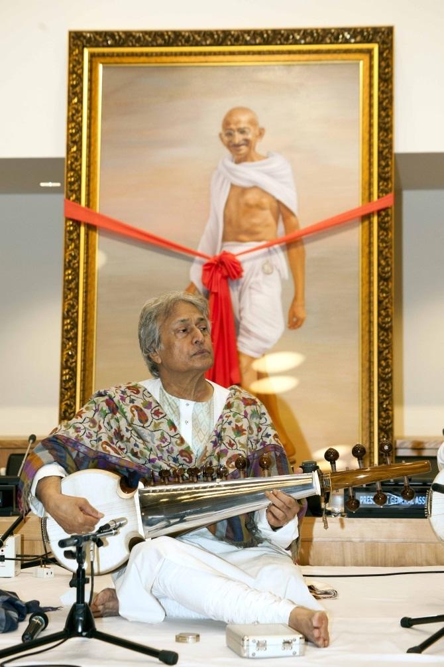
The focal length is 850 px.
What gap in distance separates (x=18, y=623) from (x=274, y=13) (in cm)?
354

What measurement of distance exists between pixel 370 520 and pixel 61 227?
3.23m

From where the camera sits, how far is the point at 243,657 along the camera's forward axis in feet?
6.97

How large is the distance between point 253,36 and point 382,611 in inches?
127

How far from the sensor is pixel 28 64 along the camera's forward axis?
190 inches

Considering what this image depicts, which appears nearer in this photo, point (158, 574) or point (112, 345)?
point (158, 574)

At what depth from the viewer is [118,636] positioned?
221 centimetres

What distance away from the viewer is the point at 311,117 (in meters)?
4.63

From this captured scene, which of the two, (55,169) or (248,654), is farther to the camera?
(55,169)

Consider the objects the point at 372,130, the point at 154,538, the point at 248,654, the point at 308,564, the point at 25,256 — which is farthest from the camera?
the point at 25,256

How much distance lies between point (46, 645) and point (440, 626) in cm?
111

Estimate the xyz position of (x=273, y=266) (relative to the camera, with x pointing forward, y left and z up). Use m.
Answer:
(4.57, -0.27, 0.36)

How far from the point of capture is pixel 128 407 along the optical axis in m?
2.88

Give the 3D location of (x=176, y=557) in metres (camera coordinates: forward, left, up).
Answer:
(2.43, 0.13, -0.64)

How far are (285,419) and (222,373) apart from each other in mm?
406

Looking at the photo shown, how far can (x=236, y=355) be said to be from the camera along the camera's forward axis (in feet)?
14.8

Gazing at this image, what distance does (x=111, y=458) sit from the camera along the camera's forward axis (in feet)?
9.02

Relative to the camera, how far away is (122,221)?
15.3 ft

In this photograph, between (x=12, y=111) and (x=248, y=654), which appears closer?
(x=248, y=654)

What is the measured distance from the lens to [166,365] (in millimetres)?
2949

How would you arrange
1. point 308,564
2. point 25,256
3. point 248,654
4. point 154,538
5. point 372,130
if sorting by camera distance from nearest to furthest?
1. point 248,654
2. point 154,538
3. point 308,564
4. point 372,130
5. point 25,256

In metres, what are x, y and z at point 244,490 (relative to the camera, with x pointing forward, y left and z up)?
(2.44, -0.06, -0.45)

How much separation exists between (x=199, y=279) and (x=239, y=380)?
0.60 meters
